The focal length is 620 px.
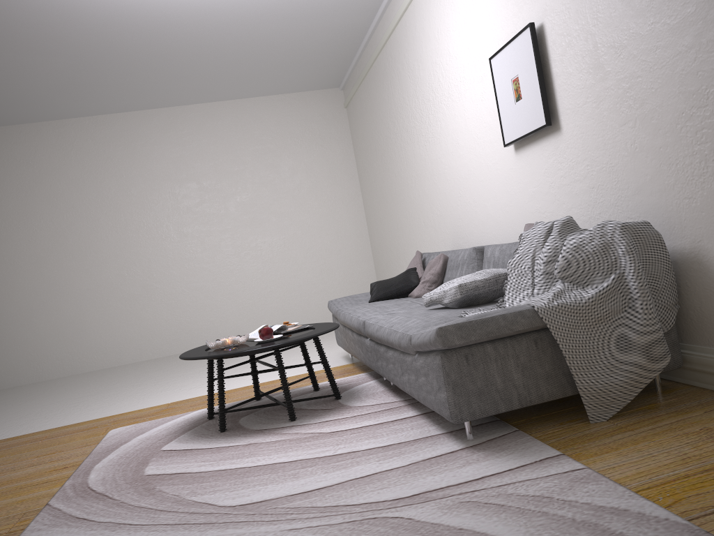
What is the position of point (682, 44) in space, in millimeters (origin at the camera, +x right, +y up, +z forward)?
(1190, 886, 2441)

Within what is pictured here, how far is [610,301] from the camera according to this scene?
2508 mm

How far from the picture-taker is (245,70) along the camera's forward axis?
23.7 ft

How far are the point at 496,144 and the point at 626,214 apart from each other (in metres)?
1.43

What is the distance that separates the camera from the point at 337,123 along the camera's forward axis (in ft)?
28.3

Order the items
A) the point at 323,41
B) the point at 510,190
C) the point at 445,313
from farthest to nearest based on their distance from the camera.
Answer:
the point at 323,41
the point at 510,190
the point at 445,313

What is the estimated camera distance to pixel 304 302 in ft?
27.9

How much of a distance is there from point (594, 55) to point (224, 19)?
12.8 ft

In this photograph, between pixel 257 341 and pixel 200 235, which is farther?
pixel 200 235

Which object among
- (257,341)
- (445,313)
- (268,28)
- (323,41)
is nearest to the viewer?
(445,313)

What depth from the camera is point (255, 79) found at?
25.0 ft

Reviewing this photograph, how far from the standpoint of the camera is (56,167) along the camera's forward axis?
7822mm

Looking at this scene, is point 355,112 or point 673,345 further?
point 355,112

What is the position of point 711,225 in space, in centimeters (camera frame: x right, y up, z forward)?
(132, 17, 247)

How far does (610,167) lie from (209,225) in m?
6.21

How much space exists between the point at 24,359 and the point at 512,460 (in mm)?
7408

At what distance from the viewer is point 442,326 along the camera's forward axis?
93.5 inches

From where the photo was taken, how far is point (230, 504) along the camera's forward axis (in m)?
2.24

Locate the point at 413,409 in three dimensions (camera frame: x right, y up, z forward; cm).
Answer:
(16, -71, 312)

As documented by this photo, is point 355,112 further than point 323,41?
Yes

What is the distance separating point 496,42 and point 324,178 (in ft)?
16.0

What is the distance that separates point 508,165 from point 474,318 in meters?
1.96

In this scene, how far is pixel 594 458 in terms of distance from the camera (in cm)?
210
